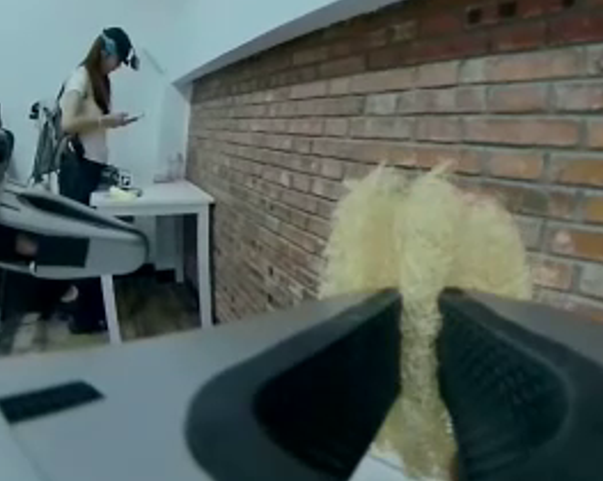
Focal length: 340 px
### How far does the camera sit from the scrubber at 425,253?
112 millimetres

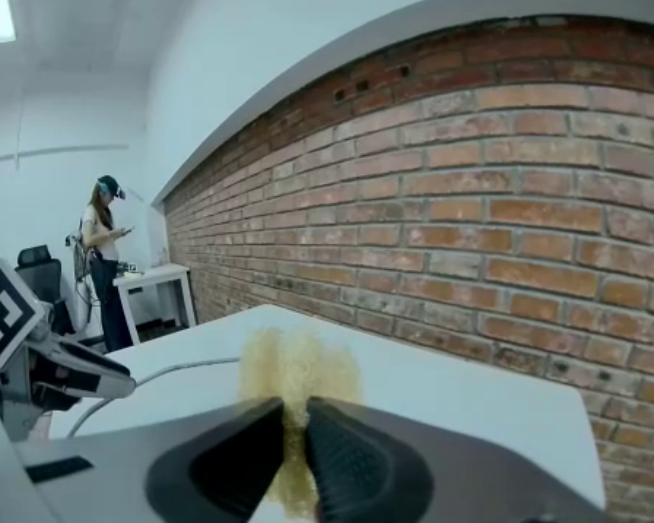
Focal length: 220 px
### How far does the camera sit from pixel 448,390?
289 millimetres

